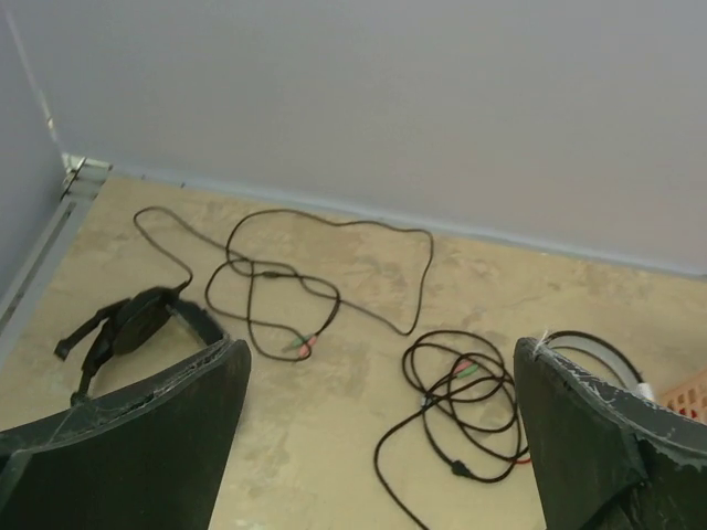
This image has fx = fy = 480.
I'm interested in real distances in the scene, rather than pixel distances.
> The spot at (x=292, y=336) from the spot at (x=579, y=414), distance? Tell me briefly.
Roughly 21.5 inches in a straight line.
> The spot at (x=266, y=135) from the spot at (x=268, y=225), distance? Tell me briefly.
Roughly 5.1 inches in a straight line.
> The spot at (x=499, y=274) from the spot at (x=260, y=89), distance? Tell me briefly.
Roughly 17.5 inches in a straight line.
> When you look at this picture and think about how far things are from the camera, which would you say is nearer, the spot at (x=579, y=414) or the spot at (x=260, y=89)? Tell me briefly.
The spot at (x=579, y=414).
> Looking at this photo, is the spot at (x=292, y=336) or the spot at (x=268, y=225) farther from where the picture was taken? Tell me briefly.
The spot at (x=268, y=225), by depth.
